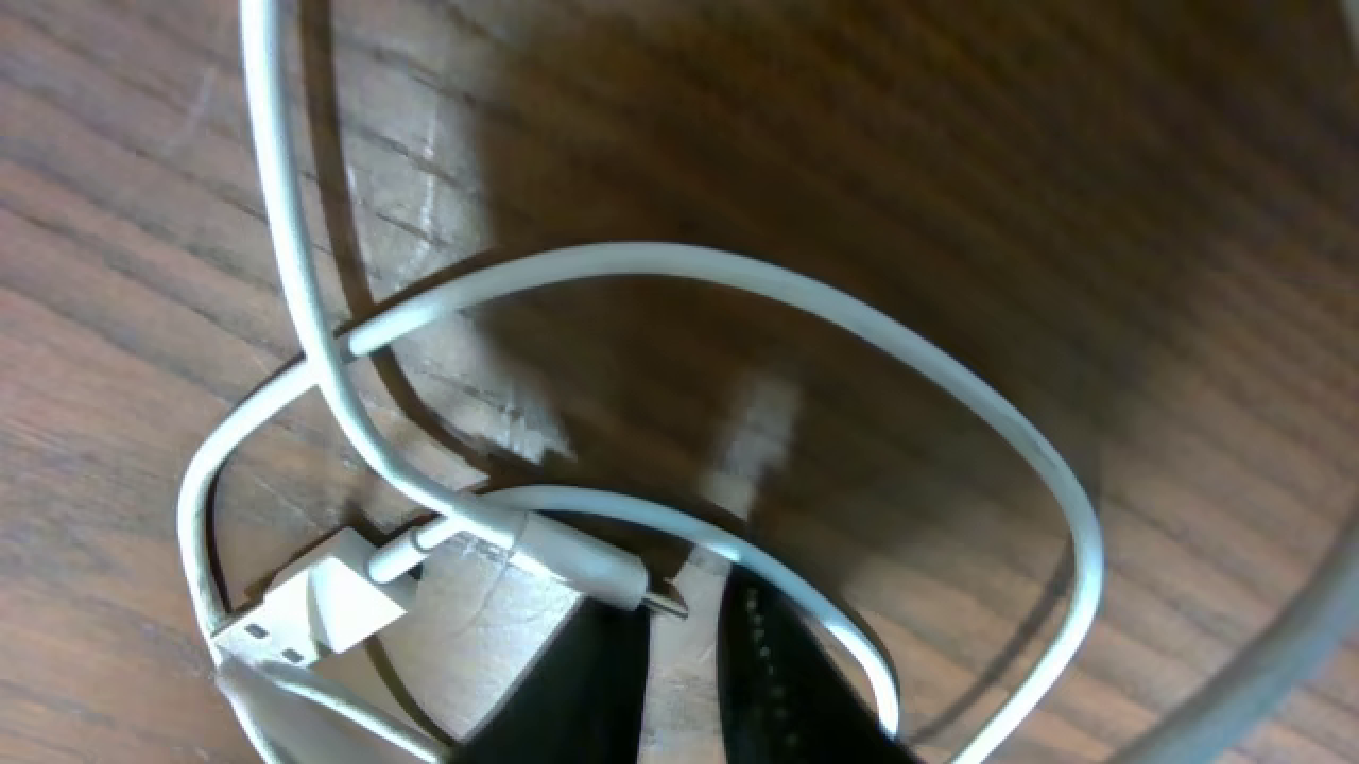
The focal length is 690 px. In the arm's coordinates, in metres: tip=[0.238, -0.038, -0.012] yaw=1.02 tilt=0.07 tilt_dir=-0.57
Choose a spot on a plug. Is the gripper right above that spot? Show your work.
Plug: at (328, 605)
Where the gripper would land: (677, 626)
Offset right in the picture ≈ -0.047 m
Offset up in the picture ≈ 0.004 m
Picture right, in the arm's axes = (cos(yaw), sin(yaw)) = (cos(1.02), sin(1.02)) = (0.523, 0.852)
Picture up, in the arm's axes = (-sin(yaw), cos(yaw)) = (-0.852, 0.523)
Move = offset right × picture right + offset up × picture up = -0.047 × (0.523, 0.852) + 0.004 × (-0.852, 0.523) = (-0.028, -0.038) m
New position = tip + move = (0.238, -0.038) + (-0.028, -0.038) = (0.210, -0.076) m
Length of the move = √((-0.028)² + (-0.038)²) = 0.047 m
Lined up (within 0.02 m)? 0.047 ≥ 0.02, so no
